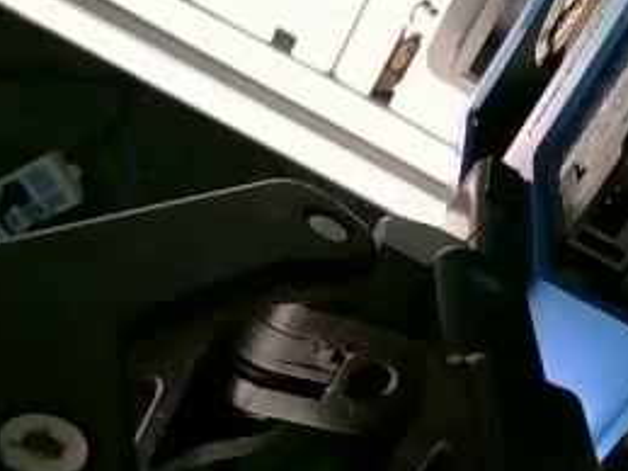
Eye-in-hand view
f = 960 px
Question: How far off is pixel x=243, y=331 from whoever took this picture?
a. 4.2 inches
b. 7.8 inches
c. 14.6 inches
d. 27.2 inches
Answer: a

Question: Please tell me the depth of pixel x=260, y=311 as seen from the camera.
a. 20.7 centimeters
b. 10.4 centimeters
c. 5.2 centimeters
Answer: b

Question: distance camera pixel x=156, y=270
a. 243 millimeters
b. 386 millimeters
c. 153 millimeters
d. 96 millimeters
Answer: d

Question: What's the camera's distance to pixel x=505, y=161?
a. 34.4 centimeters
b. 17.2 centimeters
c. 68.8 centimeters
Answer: b

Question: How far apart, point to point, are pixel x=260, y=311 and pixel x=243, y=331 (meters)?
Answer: 0.004 meters

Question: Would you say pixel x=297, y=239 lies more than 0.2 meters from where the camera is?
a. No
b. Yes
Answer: a

